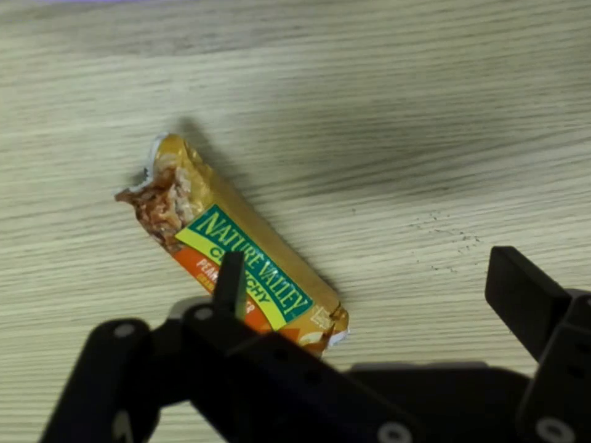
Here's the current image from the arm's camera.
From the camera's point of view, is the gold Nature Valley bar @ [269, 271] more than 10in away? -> No
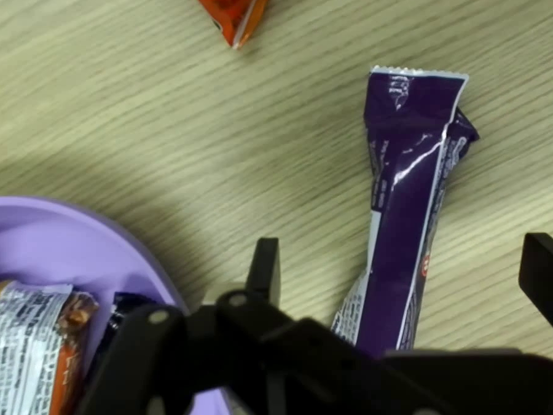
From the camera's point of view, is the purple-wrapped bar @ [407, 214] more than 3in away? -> Yes
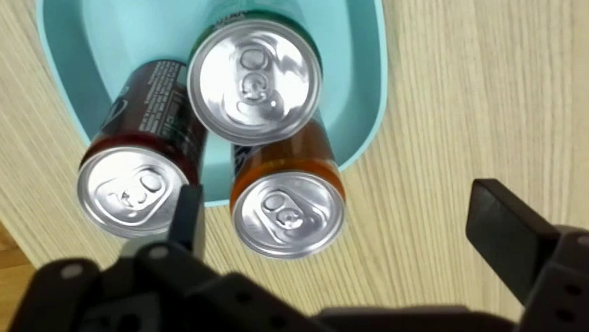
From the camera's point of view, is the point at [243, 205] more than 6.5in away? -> Yes
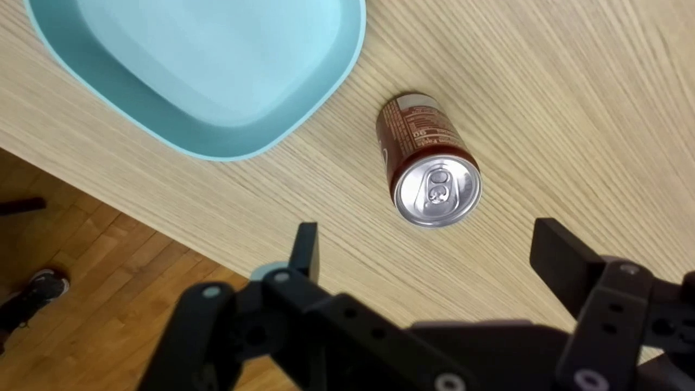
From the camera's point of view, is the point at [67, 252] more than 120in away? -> No
